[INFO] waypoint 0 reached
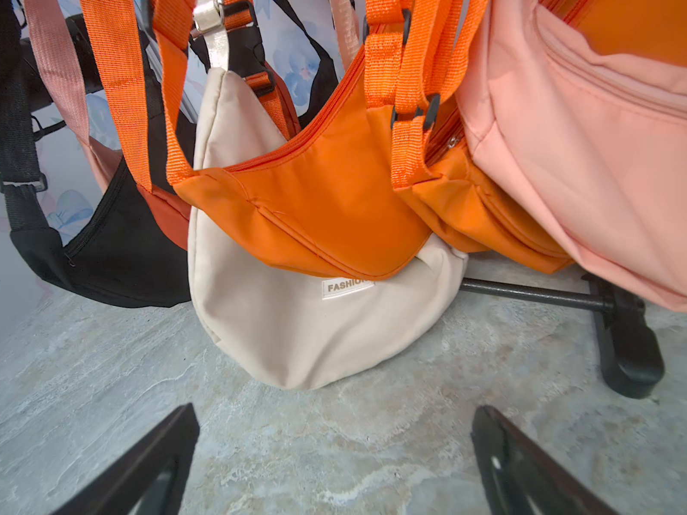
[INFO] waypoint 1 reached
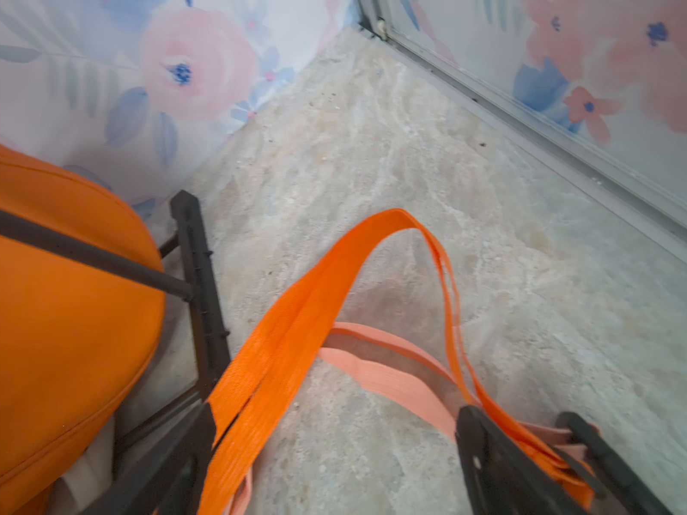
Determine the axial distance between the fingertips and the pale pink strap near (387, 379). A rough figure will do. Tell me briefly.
8 cm ahead.

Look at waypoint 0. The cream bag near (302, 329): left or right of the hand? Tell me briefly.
Left, that's it.

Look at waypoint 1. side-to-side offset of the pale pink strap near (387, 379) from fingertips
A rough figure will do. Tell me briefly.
My estimate is 3 cm right.

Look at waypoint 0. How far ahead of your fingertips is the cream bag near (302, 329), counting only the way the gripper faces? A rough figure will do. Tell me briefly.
14 cm more.

